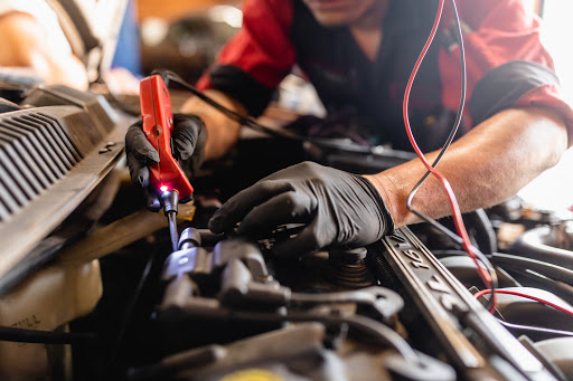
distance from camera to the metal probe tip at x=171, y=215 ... 47.5 cm
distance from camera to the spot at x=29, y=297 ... 44.6 cm
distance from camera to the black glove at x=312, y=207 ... 42.6 cm
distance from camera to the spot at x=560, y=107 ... 64.7 cm
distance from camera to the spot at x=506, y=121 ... 64.2 cm
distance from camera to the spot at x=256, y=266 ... 35.7 cm
